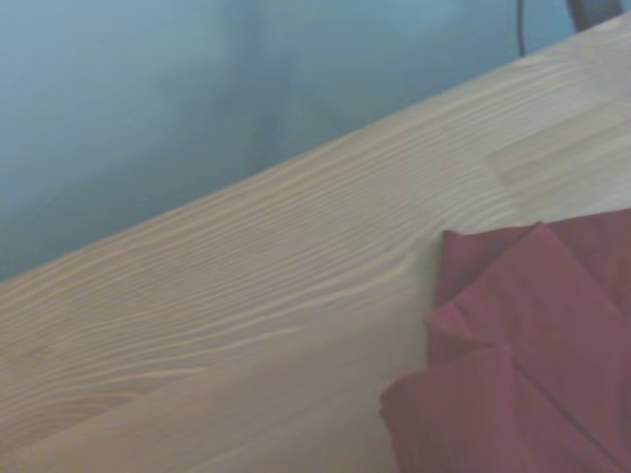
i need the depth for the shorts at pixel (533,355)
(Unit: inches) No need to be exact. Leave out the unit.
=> 10
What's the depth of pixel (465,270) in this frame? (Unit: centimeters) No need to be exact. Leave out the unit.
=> 29
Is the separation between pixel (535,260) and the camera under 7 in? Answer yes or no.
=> No
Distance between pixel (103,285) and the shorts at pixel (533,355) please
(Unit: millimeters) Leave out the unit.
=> 212
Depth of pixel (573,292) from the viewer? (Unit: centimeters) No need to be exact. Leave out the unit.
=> 27
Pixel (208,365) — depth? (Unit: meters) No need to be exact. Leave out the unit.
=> 0.29
